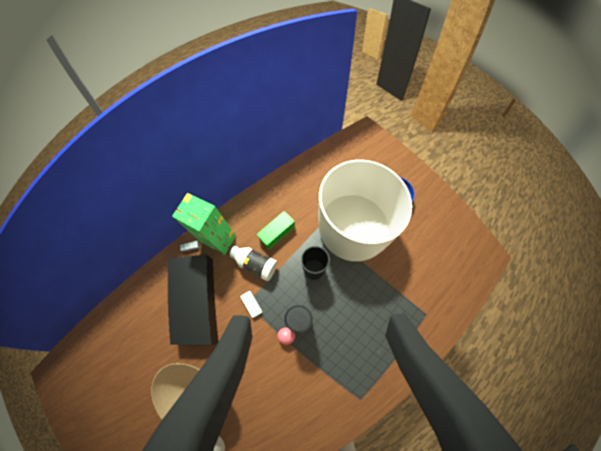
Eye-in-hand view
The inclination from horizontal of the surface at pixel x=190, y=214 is 0 deg.
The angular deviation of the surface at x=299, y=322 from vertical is 90 deg.
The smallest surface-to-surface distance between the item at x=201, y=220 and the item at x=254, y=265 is 2.8 cm.
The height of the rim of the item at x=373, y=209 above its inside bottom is 15.1 cm.
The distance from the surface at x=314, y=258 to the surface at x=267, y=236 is 13.0 cm.
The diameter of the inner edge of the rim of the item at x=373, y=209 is 19.9 cm.
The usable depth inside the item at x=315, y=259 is 9.8 cm.
